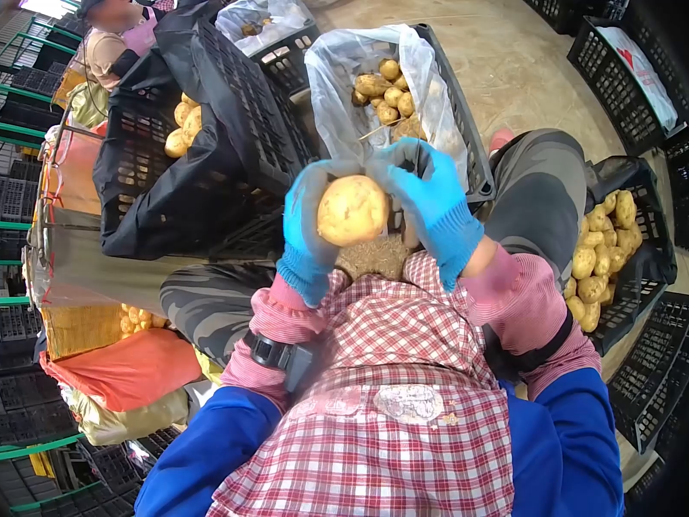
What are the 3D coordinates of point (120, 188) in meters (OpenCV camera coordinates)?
(-0.461, -0.145, 0.389)

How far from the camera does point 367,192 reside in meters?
0.239

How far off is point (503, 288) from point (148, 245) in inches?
20.71

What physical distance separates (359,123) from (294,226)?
0.663 m

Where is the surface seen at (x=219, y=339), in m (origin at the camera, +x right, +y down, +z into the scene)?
(-0.219, 0.147, 0.420)

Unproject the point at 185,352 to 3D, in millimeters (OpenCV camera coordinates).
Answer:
(-606, 371, 843)

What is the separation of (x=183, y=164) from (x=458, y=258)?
331 millimetres

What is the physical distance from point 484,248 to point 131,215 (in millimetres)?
469

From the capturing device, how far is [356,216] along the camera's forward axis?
23.9 cm

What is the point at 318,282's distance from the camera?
0.324m

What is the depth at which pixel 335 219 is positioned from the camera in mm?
247

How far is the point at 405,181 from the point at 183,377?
1075 millimetres

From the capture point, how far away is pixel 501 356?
0.918ft

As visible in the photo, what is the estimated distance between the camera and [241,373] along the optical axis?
30.5 cm

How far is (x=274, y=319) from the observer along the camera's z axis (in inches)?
12.18

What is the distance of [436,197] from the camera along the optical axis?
227 millimetres

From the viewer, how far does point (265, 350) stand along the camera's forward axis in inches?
12.14

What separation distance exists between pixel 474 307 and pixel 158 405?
44.98 inches
